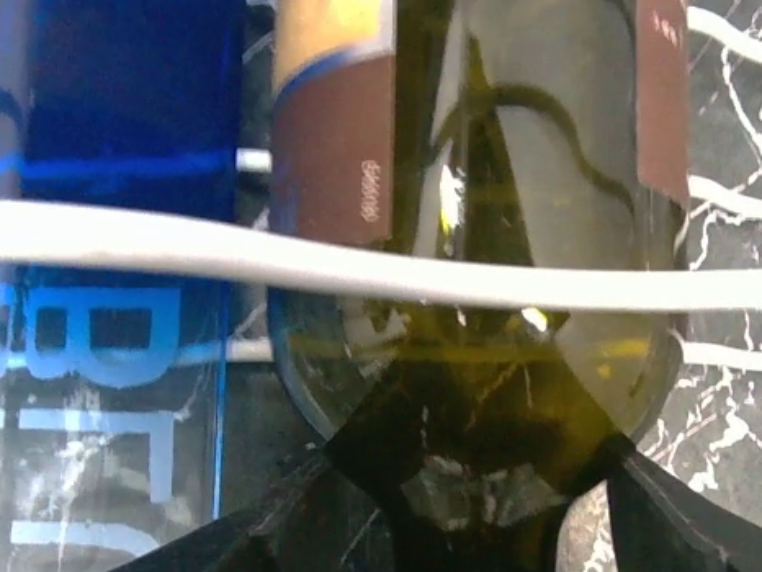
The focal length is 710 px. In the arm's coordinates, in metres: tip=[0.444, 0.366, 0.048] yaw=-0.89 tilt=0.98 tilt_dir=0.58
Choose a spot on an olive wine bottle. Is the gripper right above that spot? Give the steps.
Olive wine bottle: at (486, 219)
Going straight down, the gripper lands at: (478, 463)
Offset right in the picture ≈ -0.007 m
Offset up in the picture ≈ 0.035 m
Picture right, in the arm's axes = (cos(yaw), sin(yaw)) = (cos(-0.89), sin(-0.89)) = (0.629, -0.777)
Picture up, in the arm's axes = (-sin(yaw), cos(yaw)) = (0.777, 0.629)
Move = offset right × picture right + offset up × picture up = -0.007 × (0.629, -0.777) + 0.035 × (0.777, 0.629) = (0.023, 0.027) m
Goal = tip + move = (0.444, 0.366) + (0.023, 0.027) = (0.467, 0.393) m
Distance to move = √(0.023² + 0.027²) = 0.035 m
Lined up (within 0.02 m)? 0.035 ≥ 0.02, so no
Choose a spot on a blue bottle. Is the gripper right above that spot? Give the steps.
Blue bottle: at (5, 170)
Going straight down, the gripper lands at: (478, 463)
Offset right in the picture ≈ -0.097 m
Offset up in the picture ≈ 0.061 m
Picture right, in the arm's axes = (cos(yaw), sin(yaw)) = (cos(-0.89), sin(-0.89)) = (0.629, -0.777)
Picture up, in the arm's axes = (-sin(yaw), cos(yaw)) = (0.777, 0.629)
Move = offset right × picture right + offset up × picture up = -0.097 × (0.629, -0.777) + 0.061 × (0.777, 0.629) = (-0.014, 0.114) m
Goal = tip + move = (0.444, 0.366) + (-0.014, 0.114) = (0.430, 0.480) m
Distance to move = √((-0.014)² + 0.114²) = 0.115 m
Lined up (within 0.02 m)? 0.115 ≥ 0.02, so no
